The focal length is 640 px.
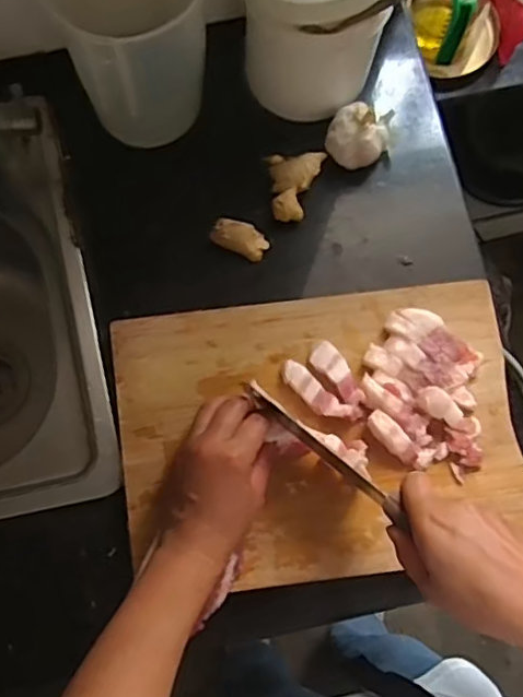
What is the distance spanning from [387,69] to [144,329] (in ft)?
1.158

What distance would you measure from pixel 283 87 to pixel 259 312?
8.53 inches

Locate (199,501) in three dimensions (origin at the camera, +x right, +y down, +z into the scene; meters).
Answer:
(-0.045, 0.111, 0.454)

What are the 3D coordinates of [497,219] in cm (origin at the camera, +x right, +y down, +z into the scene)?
(48.0, -26.2, 135.7)

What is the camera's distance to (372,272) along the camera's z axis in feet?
1.997

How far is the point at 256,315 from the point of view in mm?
571

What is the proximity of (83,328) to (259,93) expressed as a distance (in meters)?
0.282

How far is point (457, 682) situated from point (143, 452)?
30.9cm

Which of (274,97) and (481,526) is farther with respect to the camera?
(274,97)

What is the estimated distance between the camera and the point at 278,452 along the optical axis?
53.0 cm

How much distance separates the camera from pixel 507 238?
1376 millimetres

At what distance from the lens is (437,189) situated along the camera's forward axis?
24.65 inches

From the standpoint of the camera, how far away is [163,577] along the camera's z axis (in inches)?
16.77

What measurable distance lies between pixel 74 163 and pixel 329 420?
0.340 meters

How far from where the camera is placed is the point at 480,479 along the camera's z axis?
0.543 meters

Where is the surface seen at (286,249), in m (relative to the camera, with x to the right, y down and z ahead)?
(0.022, -0.092, 0.610)

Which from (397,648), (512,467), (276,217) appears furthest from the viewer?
(397,648)

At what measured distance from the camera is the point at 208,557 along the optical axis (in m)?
0.447

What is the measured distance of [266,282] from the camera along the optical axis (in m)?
0.604

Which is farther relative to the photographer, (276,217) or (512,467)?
(276,217)

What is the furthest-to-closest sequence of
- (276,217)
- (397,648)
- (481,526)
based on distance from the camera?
(397,648)
(276,217)
(481,526)

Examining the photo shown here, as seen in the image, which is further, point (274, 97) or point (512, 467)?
point (274, 97)

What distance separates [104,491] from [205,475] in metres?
0.131
